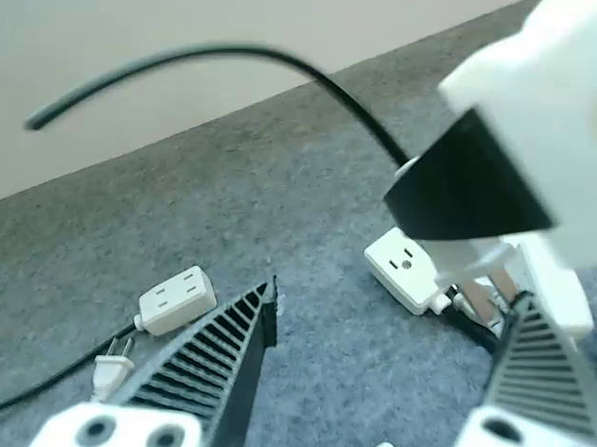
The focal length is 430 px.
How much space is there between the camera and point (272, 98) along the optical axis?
45.4 centimetres

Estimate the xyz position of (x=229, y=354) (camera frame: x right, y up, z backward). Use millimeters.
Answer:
(-16, -30, -97)

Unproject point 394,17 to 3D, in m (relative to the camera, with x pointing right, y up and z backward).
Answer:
(0.100, 0.216, -0.452)

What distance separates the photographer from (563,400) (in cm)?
7.7

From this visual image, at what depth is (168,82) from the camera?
433 millimetres

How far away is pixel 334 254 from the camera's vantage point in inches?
11.55

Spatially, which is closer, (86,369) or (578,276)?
(578,276)

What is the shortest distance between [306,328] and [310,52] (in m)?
0.31

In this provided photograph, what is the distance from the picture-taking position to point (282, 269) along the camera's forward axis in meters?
0.30

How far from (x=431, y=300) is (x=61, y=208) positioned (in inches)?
14.56

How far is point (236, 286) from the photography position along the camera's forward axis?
30.0 cm

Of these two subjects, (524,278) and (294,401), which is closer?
(524,278)

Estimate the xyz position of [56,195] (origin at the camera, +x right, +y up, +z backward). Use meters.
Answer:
(-0.254, 0.030, -0.450)

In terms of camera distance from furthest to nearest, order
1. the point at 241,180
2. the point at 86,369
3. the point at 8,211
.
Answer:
the point at 8,211 → the point at 241,180 → the point at 86,369

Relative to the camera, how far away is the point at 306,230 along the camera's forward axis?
0.32m

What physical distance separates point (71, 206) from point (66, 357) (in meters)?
0.18

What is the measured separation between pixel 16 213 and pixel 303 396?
383mm

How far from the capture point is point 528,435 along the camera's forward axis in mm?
69

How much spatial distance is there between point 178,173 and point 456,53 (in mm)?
291

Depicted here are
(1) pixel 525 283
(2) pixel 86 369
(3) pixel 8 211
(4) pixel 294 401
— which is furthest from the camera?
(3) pixel 8 211

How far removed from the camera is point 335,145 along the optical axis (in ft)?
1.22

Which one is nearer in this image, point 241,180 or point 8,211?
point 241,180

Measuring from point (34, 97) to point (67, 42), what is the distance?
0.07m
